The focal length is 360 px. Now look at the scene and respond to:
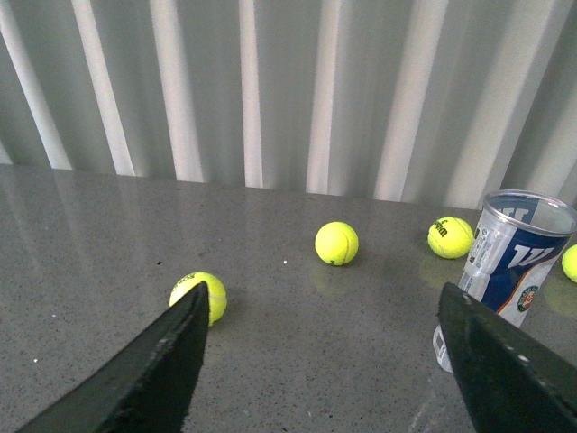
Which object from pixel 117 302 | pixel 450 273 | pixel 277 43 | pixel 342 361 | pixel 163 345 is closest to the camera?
pixel 163 345

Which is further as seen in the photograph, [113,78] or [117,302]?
[113,78]

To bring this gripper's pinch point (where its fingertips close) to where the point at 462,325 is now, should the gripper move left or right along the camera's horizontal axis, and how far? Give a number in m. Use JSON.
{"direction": "right", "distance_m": 0.034}

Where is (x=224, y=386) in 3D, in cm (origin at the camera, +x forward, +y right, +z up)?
(37.2, -6.6, -17.1)

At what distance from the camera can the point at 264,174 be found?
2.488 feet

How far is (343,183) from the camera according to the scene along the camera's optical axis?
0.750 m

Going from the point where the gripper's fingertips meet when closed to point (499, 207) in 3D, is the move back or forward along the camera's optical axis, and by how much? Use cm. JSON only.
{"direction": "forward", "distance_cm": 23.6}

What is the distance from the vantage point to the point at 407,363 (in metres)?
0.409

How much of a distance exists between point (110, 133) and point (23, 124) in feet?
0.701

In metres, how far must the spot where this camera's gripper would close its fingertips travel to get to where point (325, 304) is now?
0.396

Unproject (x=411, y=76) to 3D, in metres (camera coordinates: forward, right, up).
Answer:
(0.626, 0.216, 0.255)

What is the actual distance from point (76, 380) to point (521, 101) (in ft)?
2.522

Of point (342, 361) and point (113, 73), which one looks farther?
point (113, 73)

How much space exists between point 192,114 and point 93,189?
0.851ft

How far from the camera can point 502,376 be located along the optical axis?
0.244 ft

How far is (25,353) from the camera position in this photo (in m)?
0.393

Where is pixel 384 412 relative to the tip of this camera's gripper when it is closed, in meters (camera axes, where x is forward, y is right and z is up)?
(0.256, 0.088, -0.169)

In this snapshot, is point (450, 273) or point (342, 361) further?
point (450, 273)

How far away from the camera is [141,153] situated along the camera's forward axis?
79.2cm

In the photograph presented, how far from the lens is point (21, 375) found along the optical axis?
369mm

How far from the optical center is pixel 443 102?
65.0 centimetres

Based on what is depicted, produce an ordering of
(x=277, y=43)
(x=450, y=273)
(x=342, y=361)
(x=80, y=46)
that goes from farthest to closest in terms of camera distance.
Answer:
(x=80, y=46), (x=277, y=43), (x=450, y=273), (x=342, y=361)

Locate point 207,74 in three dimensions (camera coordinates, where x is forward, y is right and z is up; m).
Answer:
(0.671, -0.150, 0.276)

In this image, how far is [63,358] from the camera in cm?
38.9

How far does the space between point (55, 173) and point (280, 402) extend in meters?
0.726

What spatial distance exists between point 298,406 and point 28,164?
0.855 m

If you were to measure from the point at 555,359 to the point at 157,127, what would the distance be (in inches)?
31.35
